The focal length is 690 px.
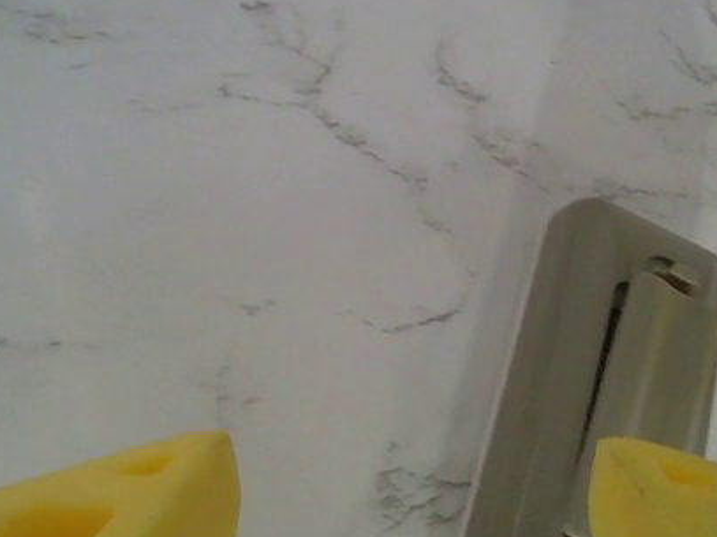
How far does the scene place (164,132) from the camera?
0.154 meters

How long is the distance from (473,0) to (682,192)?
0.079 m

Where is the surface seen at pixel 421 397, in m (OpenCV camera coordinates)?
(0.014, 0.028, 0.153)

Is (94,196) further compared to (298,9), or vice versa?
(298,9)

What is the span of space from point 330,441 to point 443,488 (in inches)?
1.06

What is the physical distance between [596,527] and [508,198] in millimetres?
96

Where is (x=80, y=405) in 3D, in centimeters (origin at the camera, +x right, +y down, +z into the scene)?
(-5.3, 2.6, 13.6)

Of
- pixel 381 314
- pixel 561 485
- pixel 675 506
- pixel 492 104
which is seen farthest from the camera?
pixel 492 104

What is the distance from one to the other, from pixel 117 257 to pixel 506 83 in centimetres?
10.7

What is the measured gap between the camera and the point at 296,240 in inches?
6.10

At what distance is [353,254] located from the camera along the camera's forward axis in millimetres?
158

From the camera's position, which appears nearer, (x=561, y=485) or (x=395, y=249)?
(x=561, y=485)

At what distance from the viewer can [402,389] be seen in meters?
0.152

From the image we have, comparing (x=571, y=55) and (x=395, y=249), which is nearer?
(x=395, y=249)

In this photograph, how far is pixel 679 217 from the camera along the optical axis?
0.606 feet

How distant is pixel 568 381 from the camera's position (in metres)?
0.142

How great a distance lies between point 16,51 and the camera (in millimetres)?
150

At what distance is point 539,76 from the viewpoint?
18.5 cm

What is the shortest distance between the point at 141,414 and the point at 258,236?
0.044m

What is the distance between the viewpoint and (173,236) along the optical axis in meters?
0.149

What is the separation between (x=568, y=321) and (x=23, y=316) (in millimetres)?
110

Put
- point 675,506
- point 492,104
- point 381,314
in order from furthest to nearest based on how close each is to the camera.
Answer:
point 492,104 > point 381,314 > point 675,506

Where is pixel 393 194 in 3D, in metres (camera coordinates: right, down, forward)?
(0.009, -0.018, 0.164)
